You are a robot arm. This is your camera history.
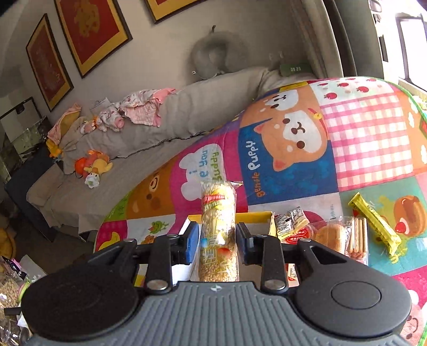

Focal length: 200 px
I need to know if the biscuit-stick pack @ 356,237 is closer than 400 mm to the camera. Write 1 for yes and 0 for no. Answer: 1
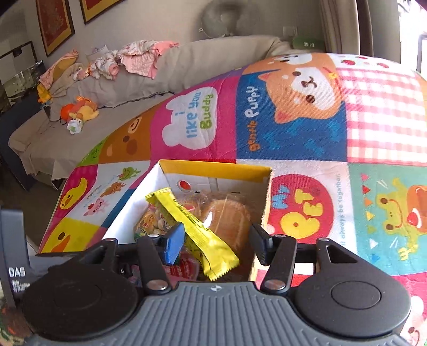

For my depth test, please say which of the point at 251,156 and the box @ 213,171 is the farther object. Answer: The point at 251,156.
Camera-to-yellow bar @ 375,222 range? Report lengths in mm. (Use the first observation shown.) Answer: 261 mm.
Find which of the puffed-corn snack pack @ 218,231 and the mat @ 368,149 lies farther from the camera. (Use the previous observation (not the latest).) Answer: The mat.
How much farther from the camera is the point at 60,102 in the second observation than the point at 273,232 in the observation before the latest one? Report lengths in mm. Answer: 1140 mm.
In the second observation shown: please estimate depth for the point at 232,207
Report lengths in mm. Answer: 213 mm.
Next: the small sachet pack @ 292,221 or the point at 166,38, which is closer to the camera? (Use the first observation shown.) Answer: The small sachet pack @ 292,221.
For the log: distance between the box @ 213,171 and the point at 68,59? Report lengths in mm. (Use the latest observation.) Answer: 2048 mm.
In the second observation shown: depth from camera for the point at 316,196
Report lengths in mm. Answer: 279 mm.
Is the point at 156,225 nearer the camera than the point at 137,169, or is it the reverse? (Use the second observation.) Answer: The point at 156,225.
